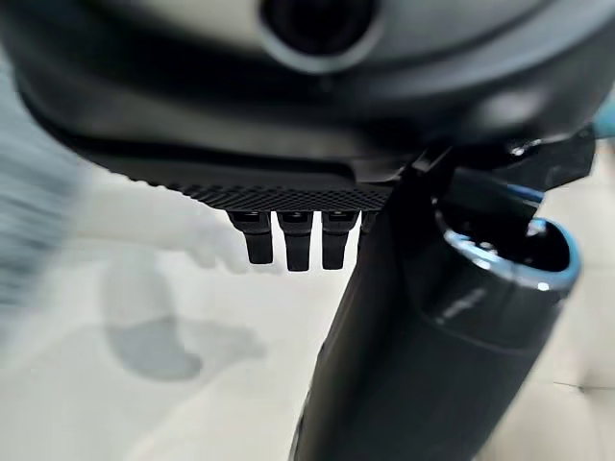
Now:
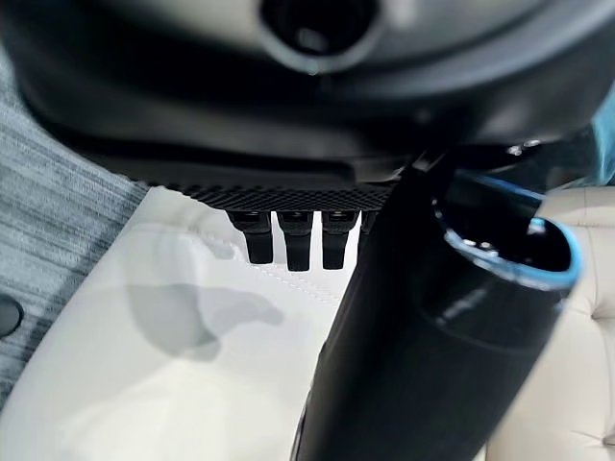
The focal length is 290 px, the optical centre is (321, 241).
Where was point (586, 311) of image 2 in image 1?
hidden
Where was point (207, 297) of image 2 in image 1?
[113, 309]
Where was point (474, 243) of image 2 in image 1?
on the gripper
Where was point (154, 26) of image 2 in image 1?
on the gripper
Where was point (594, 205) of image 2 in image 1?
hidden
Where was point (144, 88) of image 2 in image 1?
on the gripper
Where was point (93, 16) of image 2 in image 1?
on the gripper
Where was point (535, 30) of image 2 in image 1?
on the gripper
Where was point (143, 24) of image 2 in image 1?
on the gripper
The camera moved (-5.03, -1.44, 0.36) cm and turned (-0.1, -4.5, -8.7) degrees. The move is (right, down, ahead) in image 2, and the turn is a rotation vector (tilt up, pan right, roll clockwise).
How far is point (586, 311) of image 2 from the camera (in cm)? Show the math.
Same point in image 1: hidden, so can't triangulate
Depth ~ 54.8 cm
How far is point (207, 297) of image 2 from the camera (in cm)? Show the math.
Same point in image 1: (113, 309)
Lens distortion: small
With the camera's turn undone = (113, 309) rotated by (0.1, 4.5, 8.7) degrees = (138, 276)
Shift in x = 138 - 207 = -69 px
Pixels from centre = 138 - 321 = -183 px
Depth = (focal length * move right - pixels from centre * move ahead) / shift = (290 * (-5.03) - (-183) * 0.36) / (-69) = (-1458.7 - (-65.88)) / (-69) = -1392.82 / (-69) = 20.2 cm
